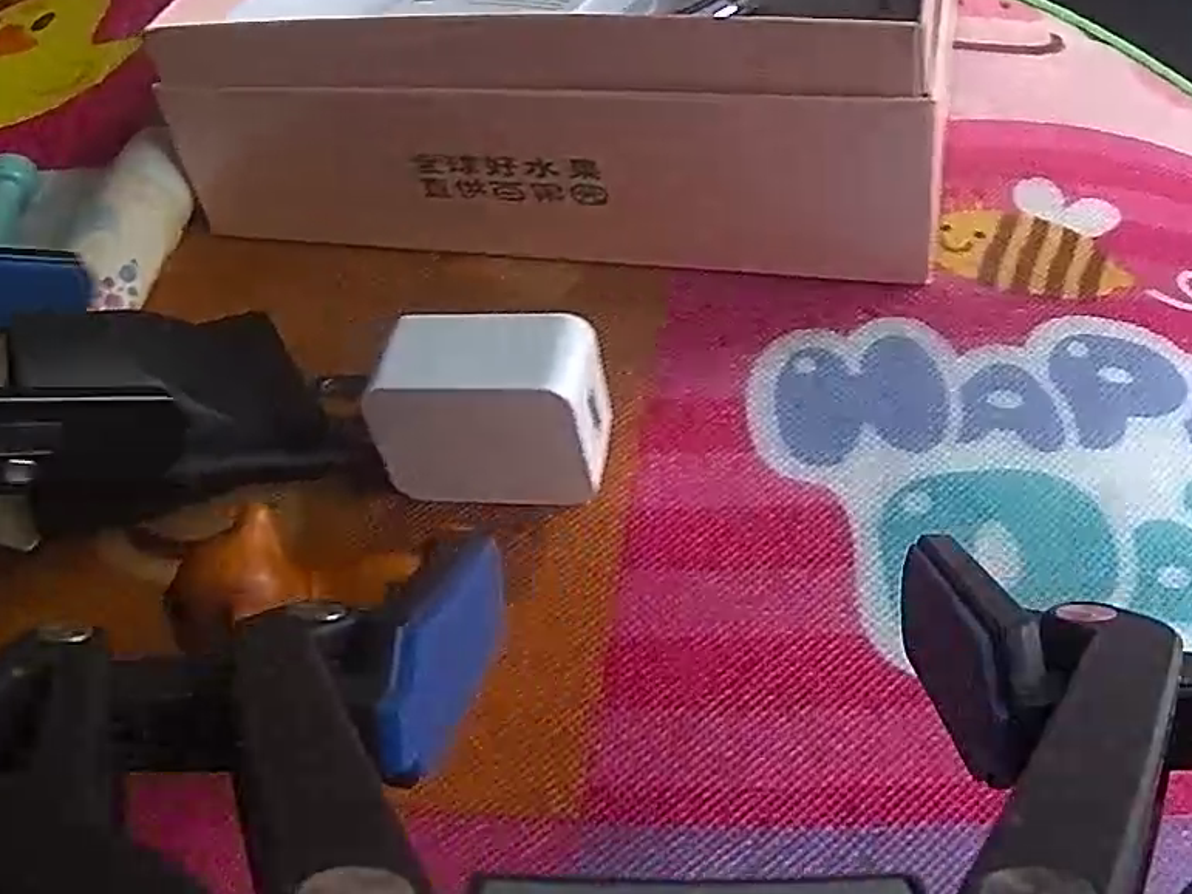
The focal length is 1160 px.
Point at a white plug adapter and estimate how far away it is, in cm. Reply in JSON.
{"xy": [478, 410], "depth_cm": 21.2}
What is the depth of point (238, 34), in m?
0.262
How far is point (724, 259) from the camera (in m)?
0.272
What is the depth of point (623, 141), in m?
0.255
